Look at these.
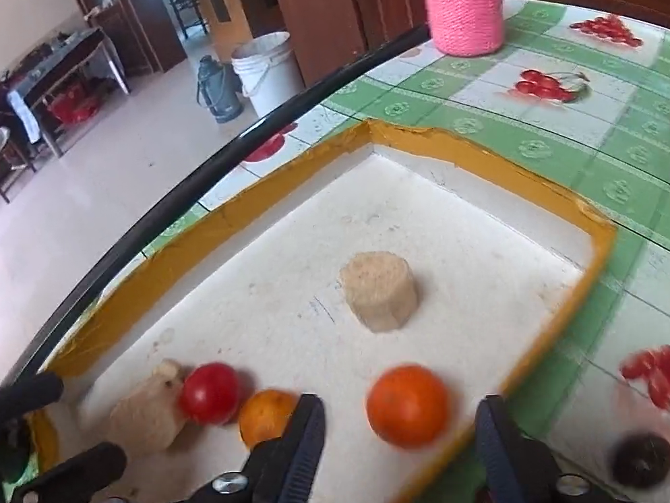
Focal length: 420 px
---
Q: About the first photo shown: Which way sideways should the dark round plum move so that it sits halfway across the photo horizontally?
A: left
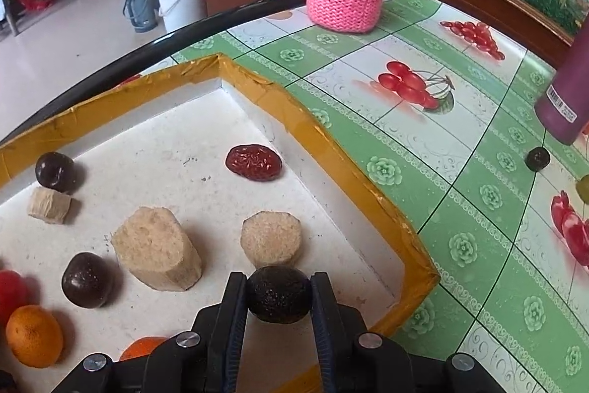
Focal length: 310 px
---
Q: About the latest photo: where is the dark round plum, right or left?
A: left
